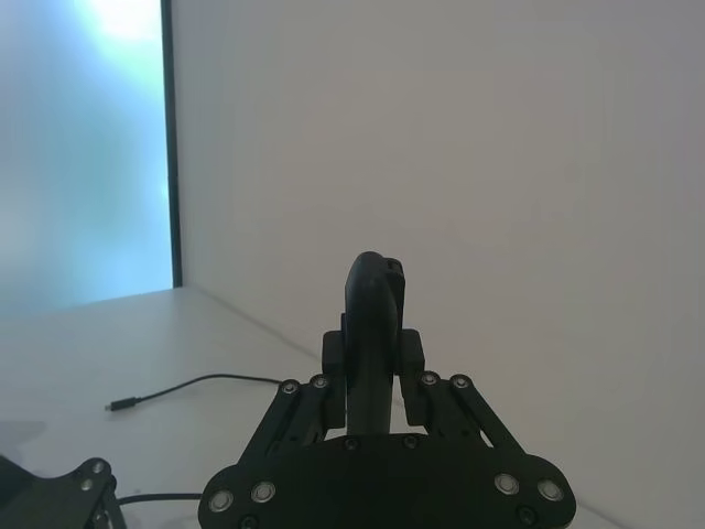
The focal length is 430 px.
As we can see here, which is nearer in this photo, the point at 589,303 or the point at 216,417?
the point at 589,303

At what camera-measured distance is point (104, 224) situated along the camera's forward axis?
0.96 m

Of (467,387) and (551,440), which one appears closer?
(467,387)

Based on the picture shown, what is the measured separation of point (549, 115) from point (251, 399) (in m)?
0.49

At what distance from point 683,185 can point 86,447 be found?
62.9 centimetres

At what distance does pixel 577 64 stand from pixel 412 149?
7.82 inches

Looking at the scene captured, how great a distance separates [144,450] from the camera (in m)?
0.47

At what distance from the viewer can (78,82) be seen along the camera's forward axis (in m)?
0.87

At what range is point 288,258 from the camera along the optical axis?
74.8 centimetres

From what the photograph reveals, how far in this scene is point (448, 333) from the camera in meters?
0.54

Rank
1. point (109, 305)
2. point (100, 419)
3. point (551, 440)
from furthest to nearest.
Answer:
point (109, 305) → point (100, 419) → point (551, 440)

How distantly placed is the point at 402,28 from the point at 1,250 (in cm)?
89.3

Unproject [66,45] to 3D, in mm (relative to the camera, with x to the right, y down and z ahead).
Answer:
(-567, -431, 843)

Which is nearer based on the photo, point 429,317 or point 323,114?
point 429,317

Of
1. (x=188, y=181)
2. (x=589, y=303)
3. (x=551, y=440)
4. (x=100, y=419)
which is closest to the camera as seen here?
(x=589, y=303)

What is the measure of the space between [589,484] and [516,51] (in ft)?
1.47

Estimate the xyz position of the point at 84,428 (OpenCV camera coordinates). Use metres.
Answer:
(-0.313, 0.190, 0.496)

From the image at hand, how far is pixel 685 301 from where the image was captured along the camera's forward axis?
0.36 m

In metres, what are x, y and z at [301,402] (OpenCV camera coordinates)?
(-0.017, 0.045, 0.141)

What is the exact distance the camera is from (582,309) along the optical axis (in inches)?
16.54

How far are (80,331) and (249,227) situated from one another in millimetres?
340

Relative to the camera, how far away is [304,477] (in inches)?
4.04

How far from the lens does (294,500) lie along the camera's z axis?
9.6cm
